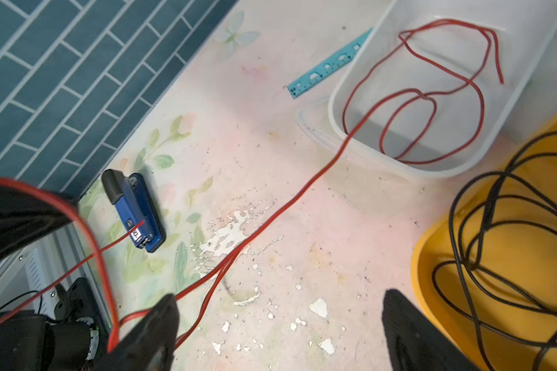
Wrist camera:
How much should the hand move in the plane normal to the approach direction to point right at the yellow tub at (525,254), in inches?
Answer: To center the yellow tub at (525,254) on the tool axis, the gripper moves 9.4 inches to the right and 3.9 inches down.
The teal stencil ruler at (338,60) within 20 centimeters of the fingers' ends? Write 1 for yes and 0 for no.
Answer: 0
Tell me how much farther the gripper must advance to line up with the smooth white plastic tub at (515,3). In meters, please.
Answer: Something like 0.278 meters.
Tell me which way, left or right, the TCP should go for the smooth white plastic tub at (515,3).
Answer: Easy: right.
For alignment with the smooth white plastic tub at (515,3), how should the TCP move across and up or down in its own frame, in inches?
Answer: It's 11.0 inches to the right and 4.1 inches up.
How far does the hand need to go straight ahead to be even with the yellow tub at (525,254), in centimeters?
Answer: 11.5 centimeters more.
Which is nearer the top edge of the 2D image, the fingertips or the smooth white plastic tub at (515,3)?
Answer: The smooth white plastic tub at (515,3) is closer to the top edge than the fingertips.
